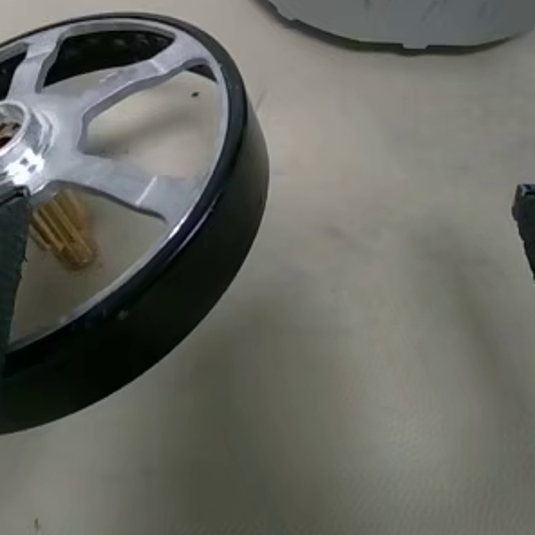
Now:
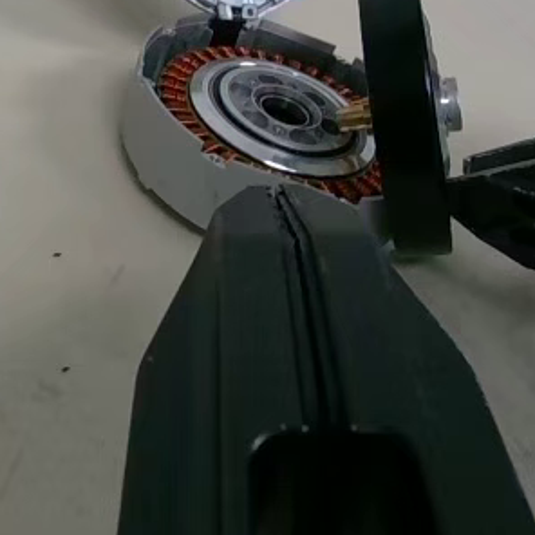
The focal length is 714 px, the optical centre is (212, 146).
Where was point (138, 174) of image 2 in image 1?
[276, 8]
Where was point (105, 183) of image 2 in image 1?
[247, 26]
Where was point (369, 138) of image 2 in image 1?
out of view
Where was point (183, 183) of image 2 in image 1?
out of view
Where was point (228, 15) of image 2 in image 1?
out of view
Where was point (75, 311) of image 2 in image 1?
hidden
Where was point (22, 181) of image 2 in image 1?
hidden
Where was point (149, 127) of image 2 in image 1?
out of view
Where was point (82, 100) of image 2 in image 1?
out of view
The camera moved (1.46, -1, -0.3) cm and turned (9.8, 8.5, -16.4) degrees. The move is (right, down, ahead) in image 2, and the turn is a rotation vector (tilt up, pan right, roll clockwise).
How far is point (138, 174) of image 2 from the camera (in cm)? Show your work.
Same point in image 1: (276, 8)
Lens distortion: small
Corrected for the turn = (276, 8) rotated by (-9.8, -8.5, 16.4) degrees = (189, 139)
Disparity in x = 189 - 138 = 51 px
Pixels from centre = 189 - 212 = -23 px
Depth = (focal length * move right - pixels from centre * move ahead) / disparity = (714 * 1.46 - (-23) * (-0.3)) / 51 = (1042.44 - 6.9) / 51 = 1035.54 / 51 = 20.3 cm
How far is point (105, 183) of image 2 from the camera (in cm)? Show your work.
Same point in image 1: (247, 26)
Lens distortion: small
Corrected for the turn = (247, 26) rotated by (-9.8, -8.5, 16.4) degrees = (157, 147)
Disparity in x = 157 - 105 = 52 px
Pixels from centre = 157 - 212 = -55 px
Depth = (focal length * move right - pixels from centre * move ahead) / disparity = (714 * 1.46 - (-55) * (-0.3)) / 52 = (1042.44 - 16.5) / 52 = 1025.94 / 52 = 19.7 cm
